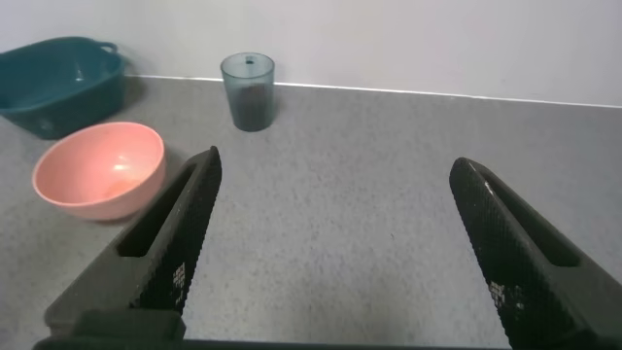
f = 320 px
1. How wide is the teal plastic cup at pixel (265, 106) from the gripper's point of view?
roughly 74 mm
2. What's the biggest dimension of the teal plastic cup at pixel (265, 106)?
roughly 138 mm
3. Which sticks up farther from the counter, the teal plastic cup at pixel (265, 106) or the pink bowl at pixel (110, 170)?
the teal plastic cup
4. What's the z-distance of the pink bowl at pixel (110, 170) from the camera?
roughly 448 mm
